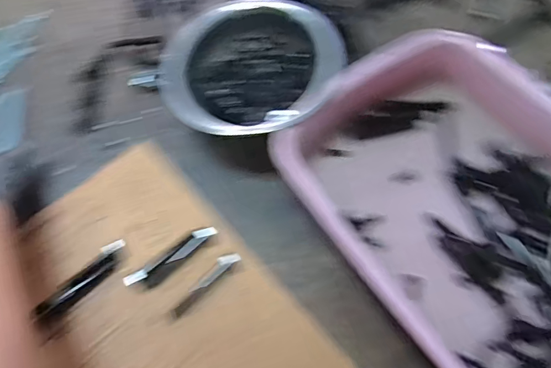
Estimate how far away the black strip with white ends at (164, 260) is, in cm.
40.2
